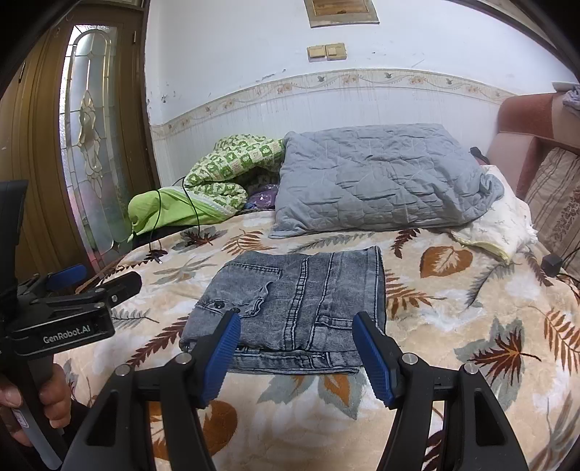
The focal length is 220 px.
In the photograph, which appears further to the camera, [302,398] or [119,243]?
[119,243]

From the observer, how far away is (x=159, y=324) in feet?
1.00

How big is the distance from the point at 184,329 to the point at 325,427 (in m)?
0.19

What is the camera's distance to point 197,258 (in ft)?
1.73

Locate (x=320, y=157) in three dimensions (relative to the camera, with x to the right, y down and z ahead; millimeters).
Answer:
(77, -289, 606)

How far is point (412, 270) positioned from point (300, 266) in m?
0.22

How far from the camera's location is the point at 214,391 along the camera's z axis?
6.9 cm

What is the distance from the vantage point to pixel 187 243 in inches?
24.51

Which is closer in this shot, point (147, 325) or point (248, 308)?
point (248, 308)

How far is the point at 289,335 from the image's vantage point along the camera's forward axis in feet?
0.71

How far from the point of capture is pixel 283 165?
0.66 meters

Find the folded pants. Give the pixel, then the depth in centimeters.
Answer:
[290, 312], 25.2 centimeters

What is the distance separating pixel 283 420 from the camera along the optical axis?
6.69 inches

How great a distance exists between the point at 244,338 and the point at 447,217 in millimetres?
522

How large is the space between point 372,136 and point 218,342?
0.68 metres

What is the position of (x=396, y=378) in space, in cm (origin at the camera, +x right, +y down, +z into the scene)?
(3.6, 4.4, 6.5)

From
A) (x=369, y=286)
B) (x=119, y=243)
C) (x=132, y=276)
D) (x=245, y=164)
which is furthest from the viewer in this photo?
(x=119, y=243)

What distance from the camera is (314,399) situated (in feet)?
0.61
